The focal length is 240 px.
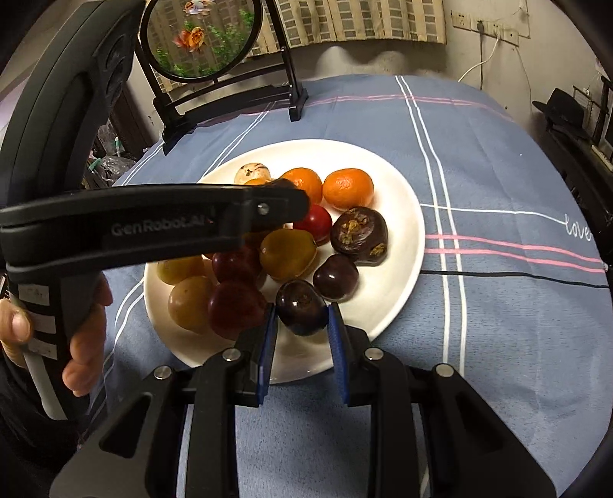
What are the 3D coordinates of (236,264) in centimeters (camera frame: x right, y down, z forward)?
(-4.7, 0.9, 16.3)

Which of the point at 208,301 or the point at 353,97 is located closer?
the point at 208,301

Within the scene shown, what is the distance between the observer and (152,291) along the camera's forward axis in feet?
0.59

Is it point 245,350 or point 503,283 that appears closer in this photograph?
point 245,350

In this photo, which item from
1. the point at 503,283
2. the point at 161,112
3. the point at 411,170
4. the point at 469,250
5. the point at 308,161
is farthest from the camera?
the point at 161,112

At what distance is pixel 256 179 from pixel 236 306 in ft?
0.43

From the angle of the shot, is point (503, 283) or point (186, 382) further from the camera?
point (503, 283)

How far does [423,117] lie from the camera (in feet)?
0.93

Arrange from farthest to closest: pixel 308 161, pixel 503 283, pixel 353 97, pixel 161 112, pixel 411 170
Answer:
pixel 161 112
pixel 353 97
pixel 308 161
pixel 411 170
pixel 503 283

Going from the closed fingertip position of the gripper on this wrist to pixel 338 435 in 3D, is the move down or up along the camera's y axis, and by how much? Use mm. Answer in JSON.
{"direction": "down", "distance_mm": 78}

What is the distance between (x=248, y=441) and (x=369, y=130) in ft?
1.21

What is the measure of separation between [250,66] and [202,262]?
109.6 centimetres

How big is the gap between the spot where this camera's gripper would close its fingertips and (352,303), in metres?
0.04

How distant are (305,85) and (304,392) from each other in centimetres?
64.1

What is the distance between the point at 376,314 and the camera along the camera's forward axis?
0.13m

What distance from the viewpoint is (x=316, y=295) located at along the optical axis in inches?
4.51

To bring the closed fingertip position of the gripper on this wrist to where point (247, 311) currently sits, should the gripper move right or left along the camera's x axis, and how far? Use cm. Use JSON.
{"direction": "left", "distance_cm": 3.6}

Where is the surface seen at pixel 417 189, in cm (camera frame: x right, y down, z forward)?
(11.3, -6.1, 20.8)

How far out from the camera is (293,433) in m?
0.12

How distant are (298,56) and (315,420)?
118.3 centimetres

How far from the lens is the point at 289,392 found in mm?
135

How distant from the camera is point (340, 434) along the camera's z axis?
112 millimetres

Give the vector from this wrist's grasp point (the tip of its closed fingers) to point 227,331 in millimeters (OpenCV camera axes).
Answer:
(-50, 15, 10)

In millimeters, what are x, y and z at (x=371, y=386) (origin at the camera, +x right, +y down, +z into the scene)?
(22, 44, 65)

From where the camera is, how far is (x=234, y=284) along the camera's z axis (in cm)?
14.8

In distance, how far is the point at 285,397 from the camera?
0.13 meters

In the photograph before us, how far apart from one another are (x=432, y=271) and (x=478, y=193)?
10.9 centimetres
